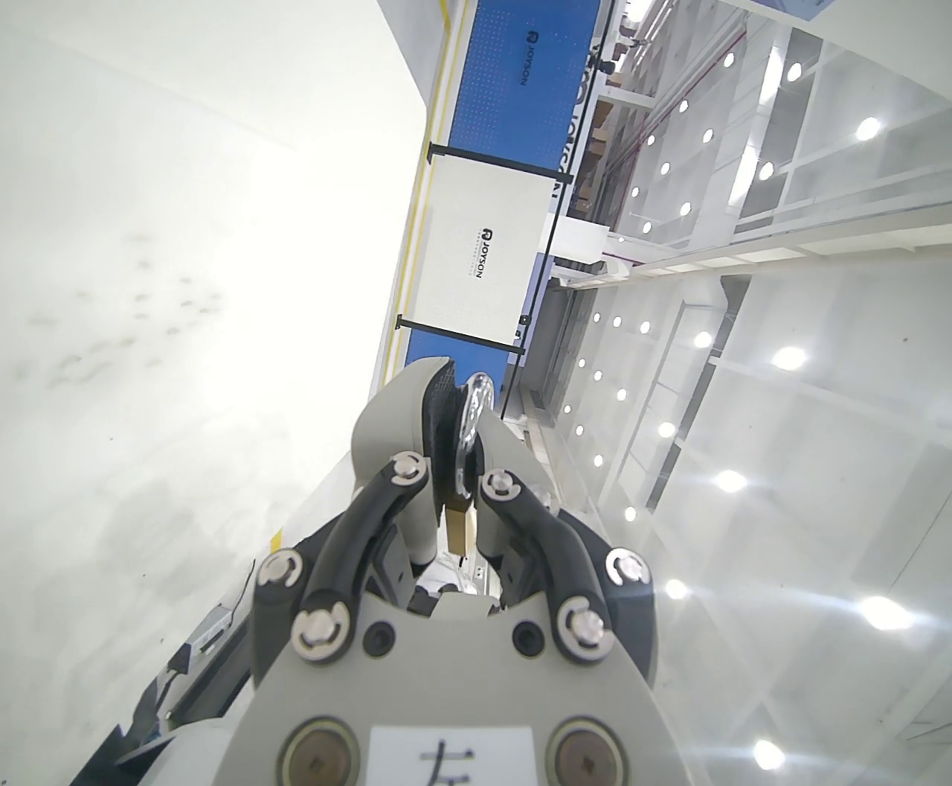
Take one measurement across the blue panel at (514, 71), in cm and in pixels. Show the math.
Actual span ≈ 97.2 cm
Opposite edges: (465, 59), (580, 87)
Span in the image = √((580 − 465)² + (87 − 59)²) = 118 px
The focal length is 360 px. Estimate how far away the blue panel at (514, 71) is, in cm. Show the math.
Depth = focal length × actual span / span in the image = 360 × 97.2 / 118 = 296.5 cm
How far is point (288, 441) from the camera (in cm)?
41.5
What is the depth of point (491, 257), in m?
3.253
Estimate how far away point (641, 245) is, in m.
4.794
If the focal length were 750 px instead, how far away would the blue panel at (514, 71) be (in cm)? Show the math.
Depth = focal length × actual span / span in the image = 750 × 97.2 / 118 = 617.8 cm
